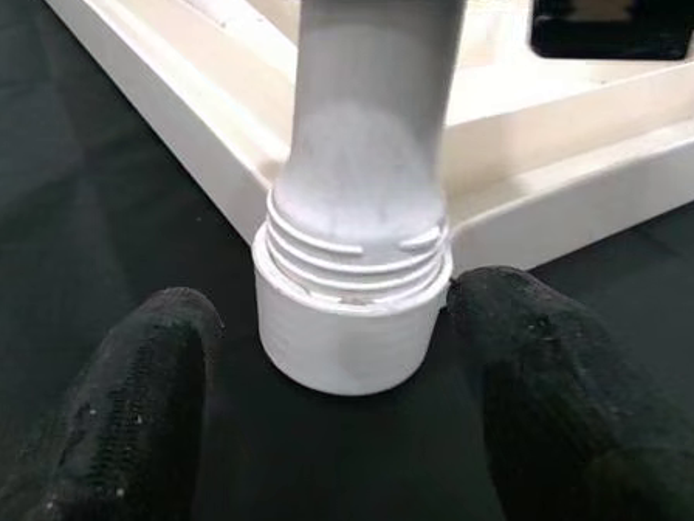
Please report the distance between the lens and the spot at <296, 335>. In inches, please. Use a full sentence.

The spot at <296, 335> sits 6.6 inches from the camera.

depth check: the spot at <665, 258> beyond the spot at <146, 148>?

No

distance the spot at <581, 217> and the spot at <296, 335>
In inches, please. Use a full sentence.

The vector from the spot at <581, 217> to the spot at <296, 335> has a length of 4.8 inches.

